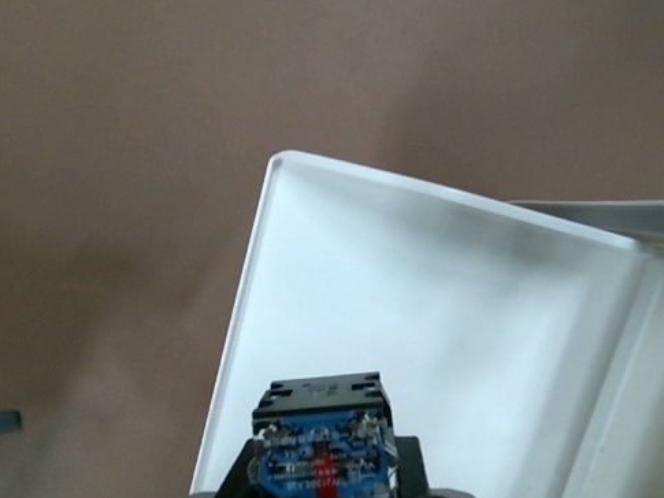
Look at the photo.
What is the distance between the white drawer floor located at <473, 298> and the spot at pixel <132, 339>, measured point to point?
About 28.9 cm.

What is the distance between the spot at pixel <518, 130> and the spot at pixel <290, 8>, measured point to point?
About 19.3 cm.

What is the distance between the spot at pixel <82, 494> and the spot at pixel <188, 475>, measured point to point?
About 9.2 cm.

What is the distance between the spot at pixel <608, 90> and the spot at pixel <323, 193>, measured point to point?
About 27.2 cm.

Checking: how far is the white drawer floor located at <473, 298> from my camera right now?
About 27.2 cm.

